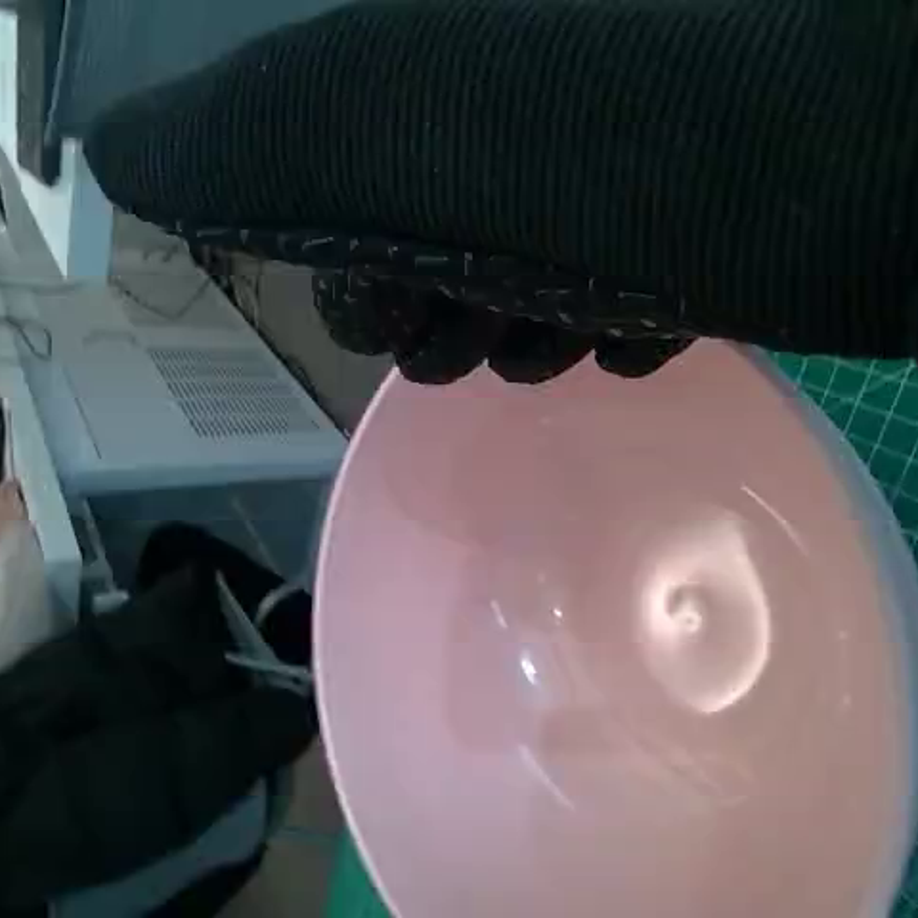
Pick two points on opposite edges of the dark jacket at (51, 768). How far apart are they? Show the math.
Physical size: about 30.1 cm
Edge pixels: (0, 674), (110, 878)
Size in pixels = sqrt((110 - 0)^2 + (878 - 674)^2) = 232 px
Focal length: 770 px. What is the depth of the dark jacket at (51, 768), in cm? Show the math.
Depth = focal length * physical size / size in pixels = 770 * 30.1 / 232 = 99.9 cm
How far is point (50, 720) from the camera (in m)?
1.001
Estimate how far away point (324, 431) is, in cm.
183.2
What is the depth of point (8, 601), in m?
1.119
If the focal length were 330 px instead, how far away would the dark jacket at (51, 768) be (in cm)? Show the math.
Depth = focal length * physical size / size in pixels = 330 * 30.1 / 232 = 42.8 cm
